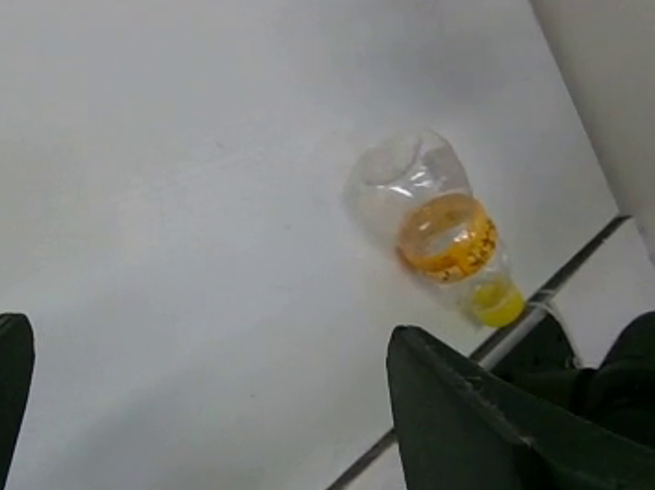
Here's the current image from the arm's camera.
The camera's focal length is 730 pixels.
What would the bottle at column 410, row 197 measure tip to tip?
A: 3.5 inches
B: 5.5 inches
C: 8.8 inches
B
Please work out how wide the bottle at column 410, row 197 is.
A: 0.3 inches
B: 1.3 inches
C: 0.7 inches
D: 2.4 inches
D
